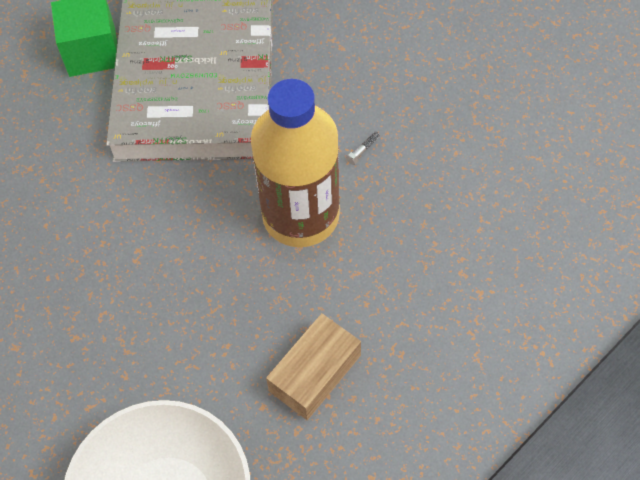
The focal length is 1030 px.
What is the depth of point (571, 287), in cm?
75.6
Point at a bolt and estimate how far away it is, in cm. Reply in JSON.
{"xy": [362, 148], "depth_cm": 80.9}
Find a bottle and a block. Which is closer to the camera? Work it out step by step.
Bottle: pixel (296, 166), depth ≈ 68.3 cm
Block: pixel (85, 35), depth ≈ 82.4 cm
Compare the depths: 68.3 < 82.4
Closer to the camera: bottle
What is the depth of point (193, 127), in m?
0.80
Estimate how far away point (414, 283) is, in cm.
76.1
